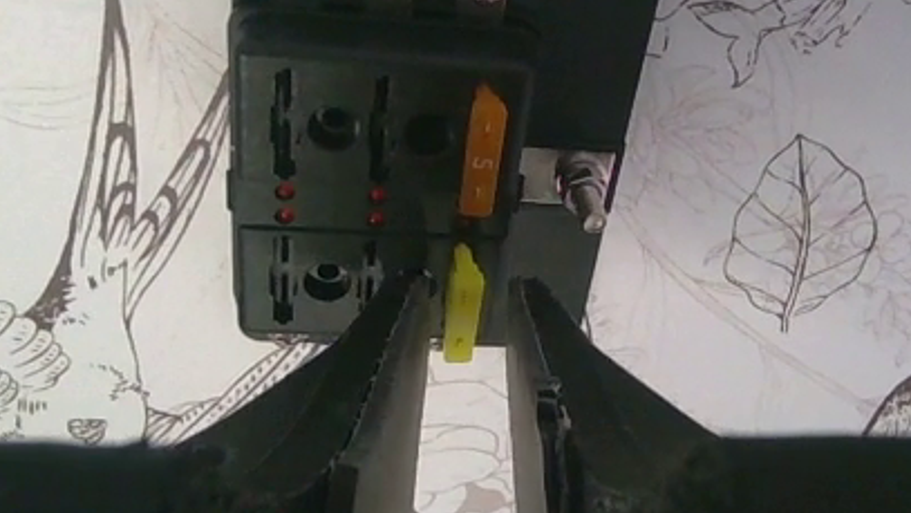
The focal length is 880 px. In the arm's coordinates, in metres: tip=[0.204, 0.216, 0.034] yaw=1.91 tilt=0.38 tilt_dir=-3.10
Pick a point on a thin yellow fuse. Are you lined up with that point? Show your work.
Thin yellow fuse: at (464, 281)
Where the gripper would land: (445, 292)
Error right in the picture ≈ 0.004 m
Error up in the picture ≈ 0.002 m
Picture right, in the arm's axes = (cos(yaw), sin(yaw)) = (cos(1.91), sin(1.91)) = (-0.333, 0.943)
Picture up, in the arm's axes = (-sin(yaw), cos(yaw)) = (-0.943, -0.333)
Move = error right × picture right + error up × picture up = 0.004 × (-0.333, 0.943) + 0.002 × (-0.943, -0.333) = (-0.003, 0.003) m
Target = tip + move = (0.204, 0.216) + (-0.003, 0.003) = (0.201, 0.219) m
Length of the move = √((-0.003)² + 0.003²) = 0.004 m
Lined up (within 0.02 m)? 0.004 < 0.02, so yes
